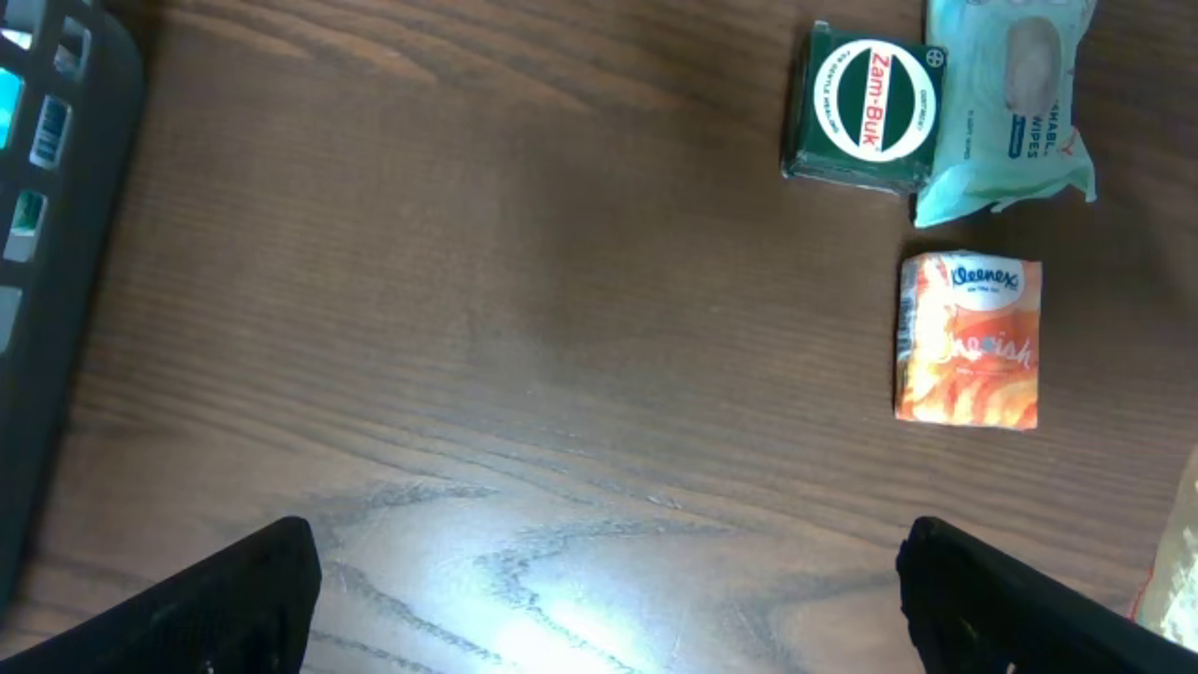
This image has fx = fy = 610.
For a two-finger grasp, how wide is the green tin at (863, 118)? 0.064 meters.
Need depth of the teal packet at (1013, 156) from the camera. 0.258 meters.
